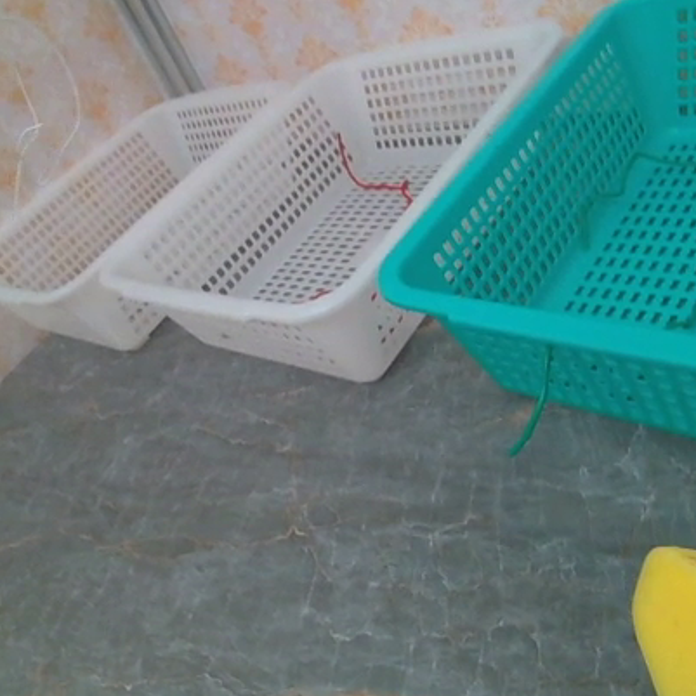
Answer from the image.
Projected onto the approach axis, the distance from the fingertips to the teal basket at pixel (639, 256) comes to 34.9 cm.
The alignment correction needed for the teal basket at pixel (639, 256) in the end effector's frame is 21.6 cm right and 8.1 cm down.
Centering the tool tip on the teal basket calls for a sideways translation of 21.6 cm right.
